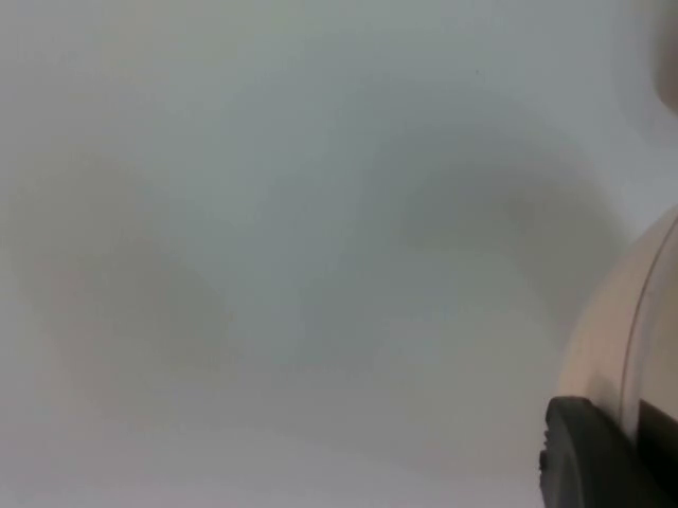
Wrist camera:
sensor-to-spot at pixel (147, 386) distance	9.7 inches
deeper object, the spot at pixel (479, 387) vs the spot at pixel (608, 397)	the spot at pixel (479, 387)
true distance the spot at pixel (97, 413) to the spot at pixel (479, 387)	5.7 inches
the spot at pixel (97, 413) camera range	9.6 inches
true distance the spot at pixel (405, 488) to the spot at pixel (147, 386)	4.1 inches
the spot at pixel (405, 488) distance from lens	9.8 inches
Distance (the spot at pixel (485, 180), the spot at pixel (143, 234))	5.4 inches
